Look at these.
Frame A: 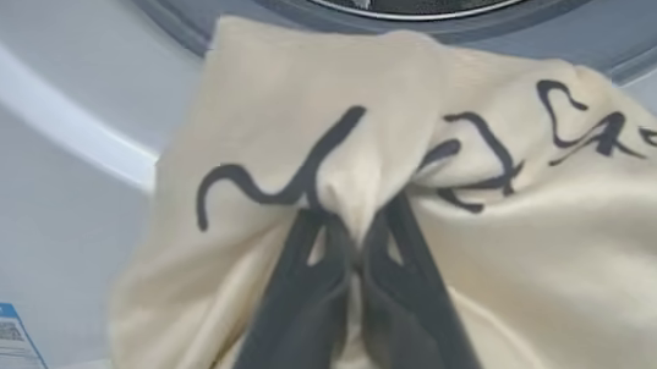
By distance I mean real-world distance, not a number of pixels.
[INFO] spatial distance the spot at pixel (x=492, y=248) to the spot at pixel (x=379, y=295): 30 mm
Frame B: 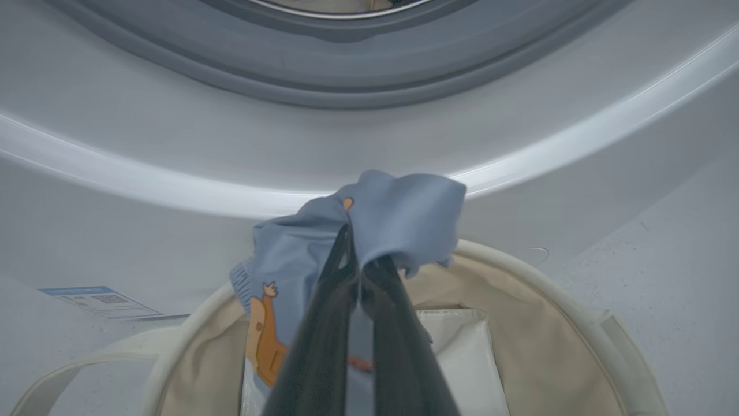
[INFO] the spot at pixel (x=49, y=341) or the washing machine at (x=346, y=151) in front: the washing machine at (x=346, y=151)
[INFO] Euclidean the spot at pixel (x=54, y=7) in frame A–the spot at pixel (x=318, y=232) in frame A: 229 mm
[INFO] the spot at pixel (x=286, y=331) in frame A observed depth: 74 mm
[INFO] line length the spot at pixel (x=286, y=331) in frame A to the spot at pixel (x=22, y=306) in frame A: 386 mm
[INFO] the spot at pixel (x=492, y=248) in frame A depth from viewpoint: 102 mm
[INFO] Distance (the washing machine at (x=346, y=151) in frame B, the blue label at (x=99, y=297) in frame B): 295 mm
